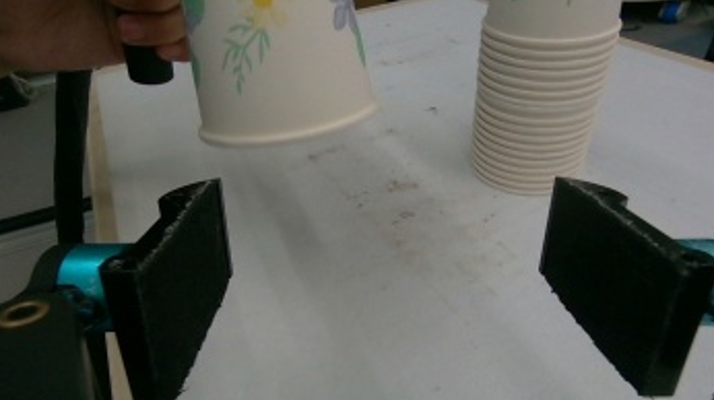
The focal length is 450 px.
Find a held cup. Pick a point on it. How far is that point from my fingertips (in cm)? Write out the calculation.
Where the fingertips would meet: at (385, 256), depth ≈ 11.2 cm
Held cup: at (275, 54), depth ≈ 13.8 cm
Ahead = object depth − fingertip depth = 13.8 − 11.2 = 2.6 cm
Right of the fingertips ≈ -3.2 cm
Down from the fingertips ≈ -6.1 cm
Total distance = √(ahead² + right² + down²) = √(2.6² + (-3.2)² + (-6.1)²) = 7.4 cm
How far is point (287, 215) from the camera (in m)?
0.284
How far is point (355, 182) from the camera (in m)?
0.306
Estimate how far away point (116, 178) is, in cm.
33.6
